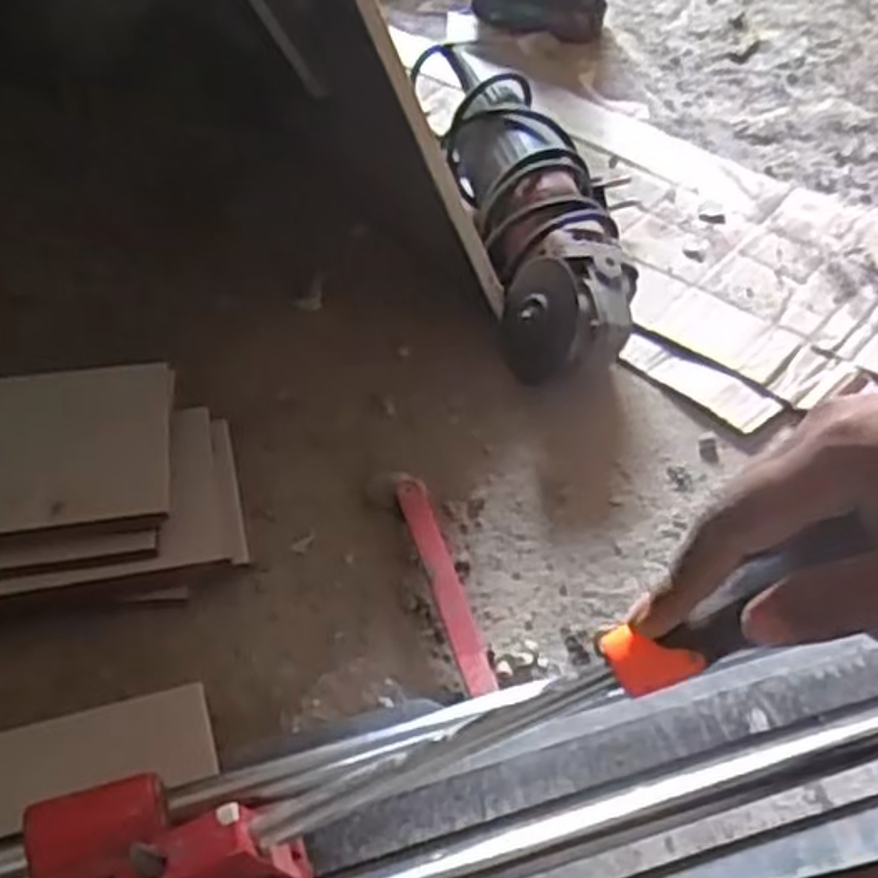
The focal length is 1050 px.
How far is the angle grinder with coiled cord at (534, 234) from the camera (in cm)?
69.7
